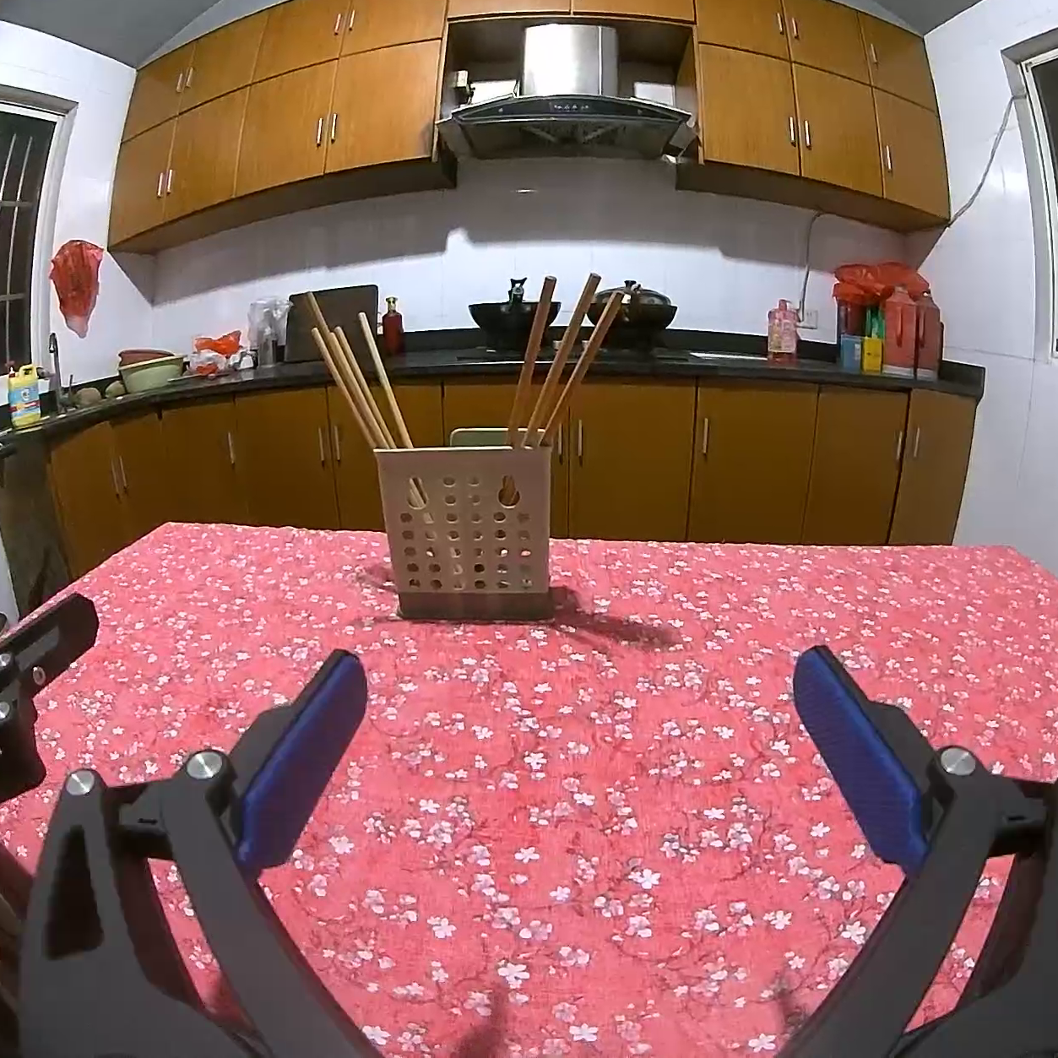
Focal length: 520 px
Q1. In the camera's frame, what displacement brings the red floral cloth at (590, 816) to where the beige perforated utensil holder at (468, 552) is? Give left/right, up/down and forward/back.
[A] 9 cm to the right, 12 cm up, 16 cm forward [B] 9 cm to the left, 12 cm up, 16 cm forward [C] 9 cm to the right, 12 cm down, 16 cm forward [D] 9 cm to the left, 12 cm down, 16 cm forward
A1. B

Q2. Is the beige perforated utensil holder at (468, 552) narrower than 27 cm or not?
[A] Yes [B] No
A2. A

